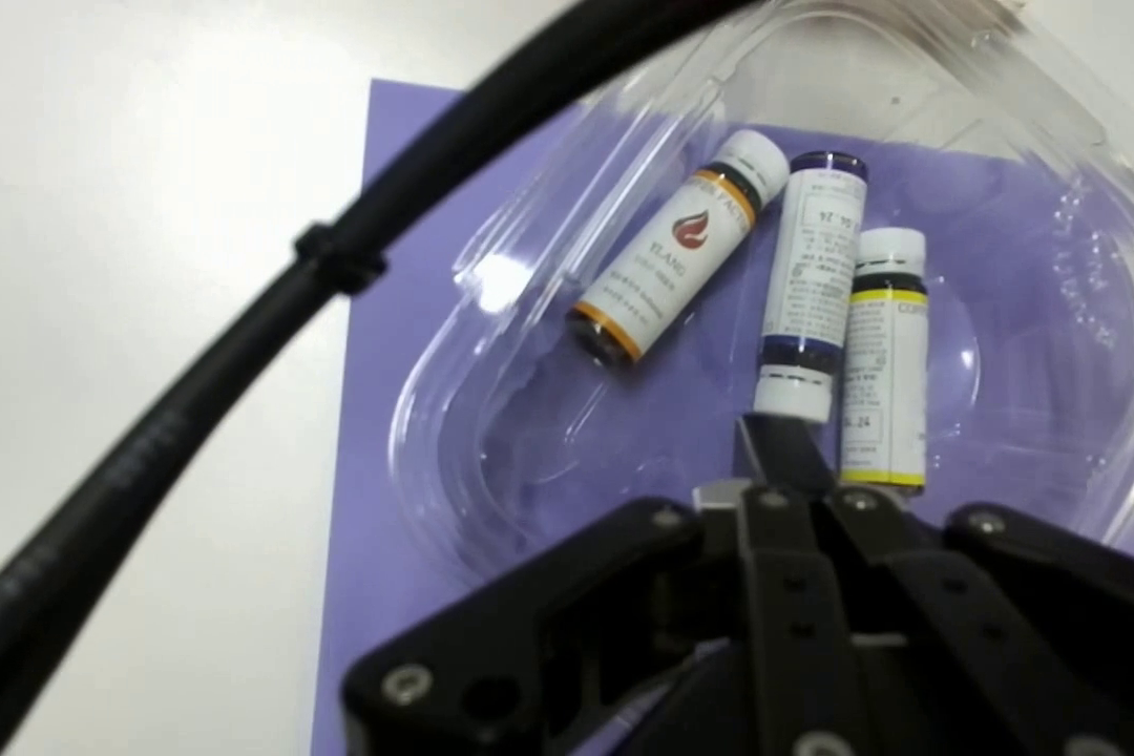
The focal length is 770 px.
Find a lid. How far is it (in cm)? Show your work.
Location: (890, 253)
Endpoints: (858, 252), (925, 252)
Apparent size = 925 - 858 = 67 px
Physical size ≈ 2.0 cm
Depth = focal length · physical size / apparent size = 770 · 2.0 / 67 = 23.0 cm
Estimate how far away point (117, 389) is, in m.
0.203
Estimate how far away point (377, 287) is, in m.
0.217
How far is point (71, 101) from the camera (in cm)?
20.6
